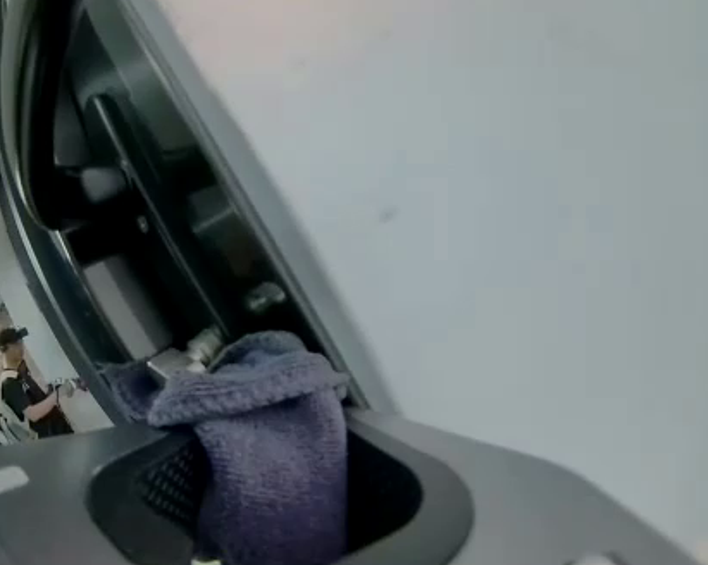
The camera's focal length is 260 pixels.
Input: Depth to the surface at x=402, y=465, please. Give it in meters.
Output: 0.068 meters
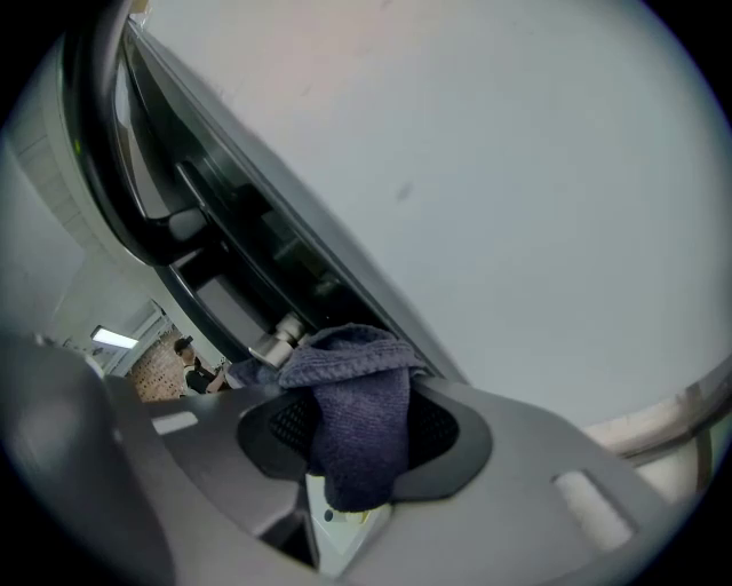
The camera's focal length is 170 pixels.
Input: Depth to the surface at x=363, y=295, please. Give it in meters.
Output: 0.074 meters
